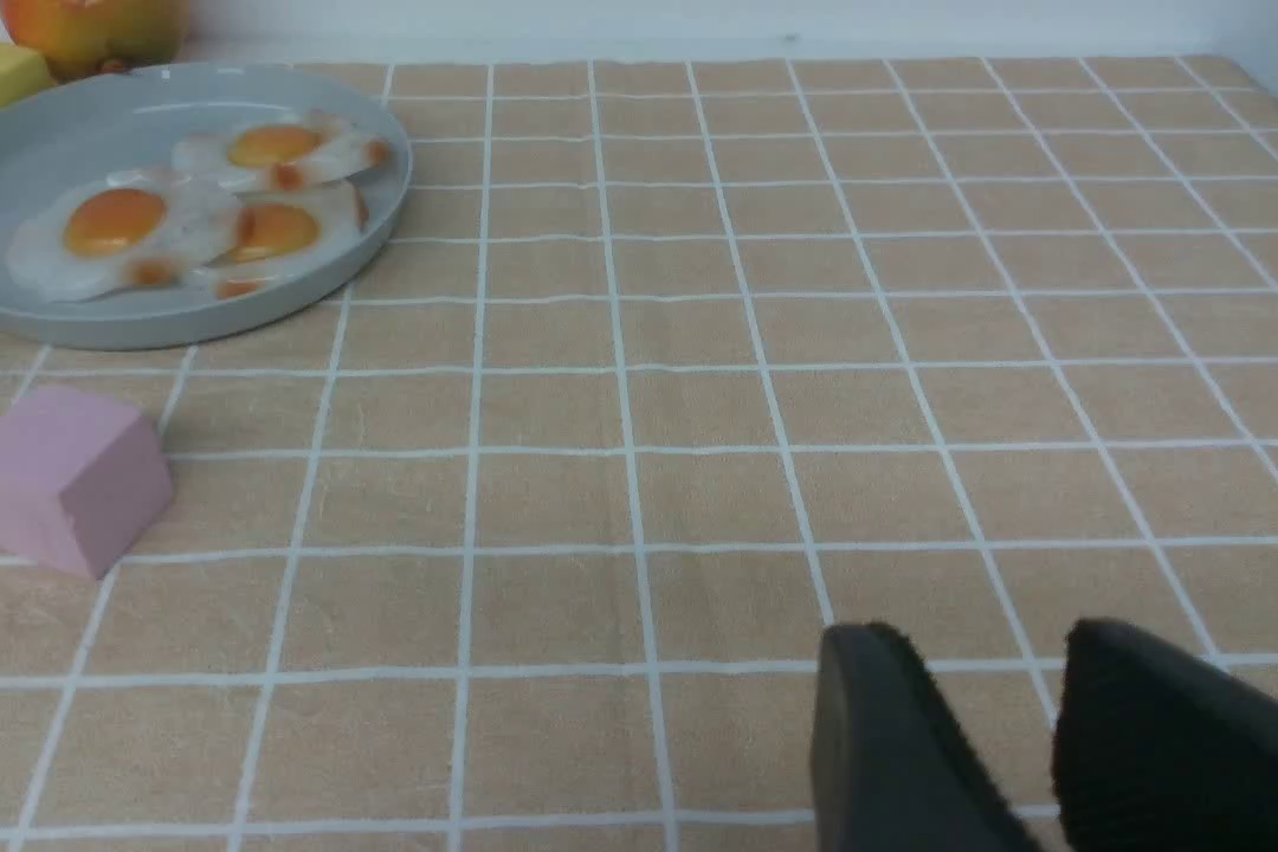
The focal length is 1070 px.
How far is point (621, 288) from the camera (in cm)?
38.7
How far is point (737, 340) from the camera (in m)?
0.36
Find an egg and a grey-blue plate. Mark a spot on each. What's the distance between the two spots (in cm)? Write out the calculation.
Egg: at (143, 223), depth ≈ 38.8 cm
Grey-blue plate: at (101, 126), depth ≈ 46.4 cm
Difference across the image ≈ 7.4 cm
Depth difference = 46.4 − 38.8 = 7.6 cm
Total distance = √(difference across the image² + depth difference²) = √(7.4² + 7.6²) = 10.6 cm
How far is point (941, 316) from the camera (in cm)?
37.6
